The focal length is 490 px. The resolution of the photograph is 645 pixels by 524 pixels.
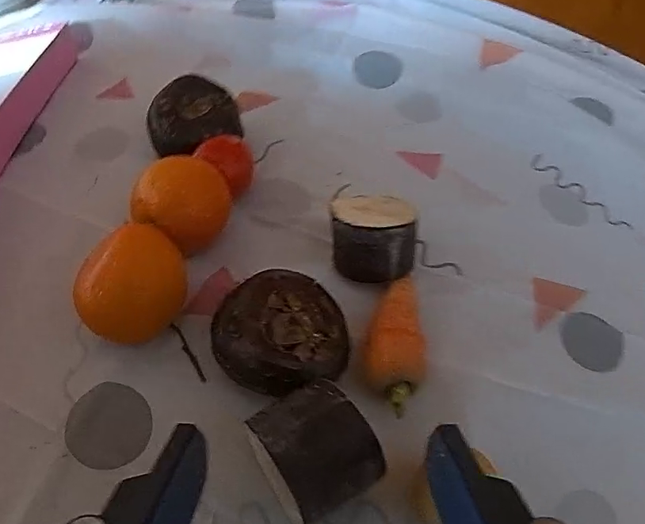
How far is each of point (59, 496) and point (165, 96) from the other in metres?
0.182

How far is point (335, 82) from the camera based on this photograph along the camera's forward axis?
280 mm

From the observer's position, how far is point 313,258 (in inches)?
7.73

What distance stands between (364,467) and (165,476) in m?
0.053

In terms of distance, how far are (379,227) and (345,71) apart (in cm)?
15.7

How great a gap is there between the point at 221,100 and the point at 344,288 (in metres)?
0.113

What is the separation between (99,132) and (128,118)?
0.019 m

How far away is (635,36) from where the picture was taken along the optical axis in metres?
0.313

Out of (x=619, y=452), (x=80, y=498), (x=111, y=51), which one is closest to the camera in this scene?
(x=80, y=498)

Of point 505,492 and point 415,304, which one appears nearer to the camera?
point 505,492

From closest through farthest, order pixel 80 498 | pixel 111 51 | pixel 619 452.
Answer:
pixel 80 498, pixel 619 452, pixel 111 51

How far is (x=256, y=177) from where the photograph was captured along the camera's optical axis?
0.225m

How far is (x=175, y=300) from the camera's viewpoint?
0.507 ft

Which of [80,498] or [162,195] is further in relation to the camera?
[162,195]

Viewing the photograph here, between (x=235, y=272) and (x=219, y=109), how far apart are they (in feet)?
0.280

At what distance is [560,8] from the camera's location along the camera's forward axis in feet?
1.084

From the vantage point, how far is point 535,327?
180 mm

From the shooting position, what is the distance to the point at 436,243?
0.206m

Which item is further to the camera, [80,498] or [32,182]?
[32,182]

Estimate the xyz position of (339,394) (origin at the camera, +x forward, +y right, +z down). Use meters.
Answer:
(0.126, 0.005, 0.035)

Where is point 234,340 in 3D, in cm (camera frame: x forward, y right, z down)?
(14.8, -2.7, 2.4)

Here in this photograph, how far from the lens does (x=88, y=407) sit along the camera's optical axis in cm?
14.5

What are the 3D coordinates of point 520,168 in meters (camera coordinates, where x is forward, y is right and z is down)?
(0.247, 0.108, -0.052)
